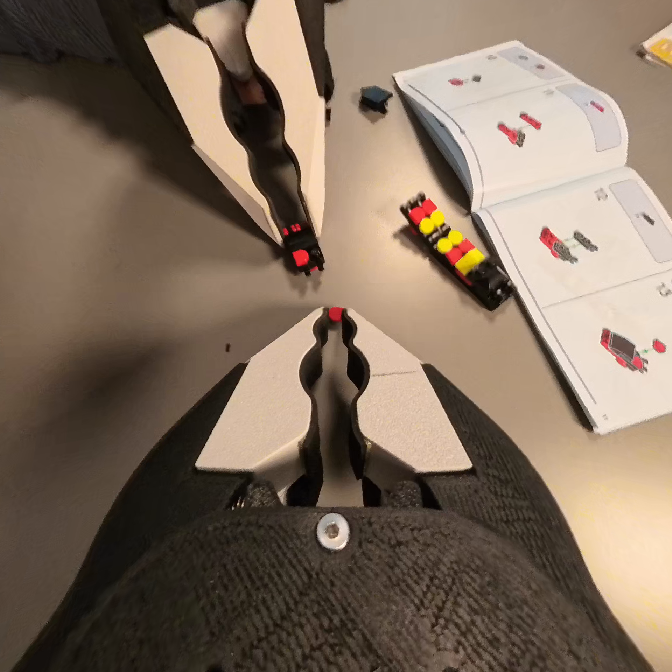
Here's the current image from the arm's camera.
**How far does the camera sit from pixel x=569, y=250?**
6.3 in

**Give me the depth of pixel x=639, y=127.**
7.4 in

**Pixel x=140, y=413 — depth?**
5.8 in

**How far is pixel x=474, y=152 from me, looking through this camera?**
6.5 in

**Tell me if pixel x=404, y=405 is farther away than pixel x=505, y=356. Answer yes or no.**
no

**Give me the range from the camera to pixel x=287, y=207.**
7.2 in

